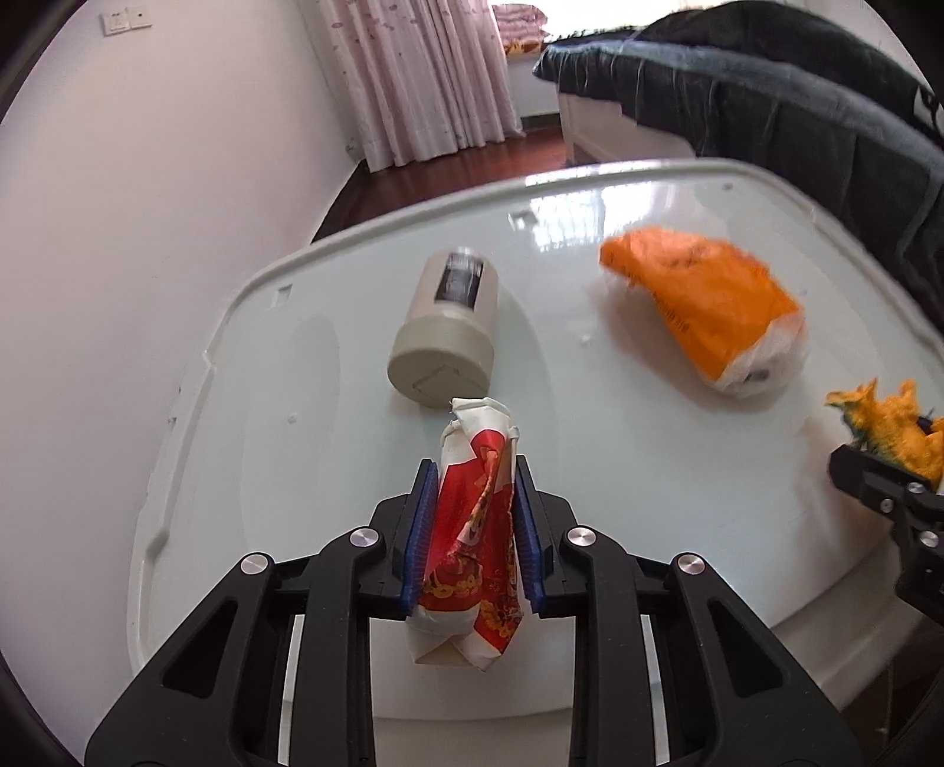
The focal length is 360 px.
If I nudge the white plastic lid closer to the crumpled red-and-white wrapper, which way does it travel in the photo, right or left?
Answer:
Right.
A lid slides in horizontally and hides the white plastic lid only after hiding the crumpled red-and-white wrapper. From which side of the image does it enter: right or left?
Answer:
Right.
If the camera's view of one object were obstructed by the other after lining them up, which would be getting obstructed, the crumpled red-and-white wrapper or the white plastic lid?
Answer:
The white plastic lid.
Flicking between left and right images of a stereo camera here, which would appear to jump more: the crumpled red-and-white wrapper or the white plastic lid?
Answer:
The crumpled red-and-white wrapper.
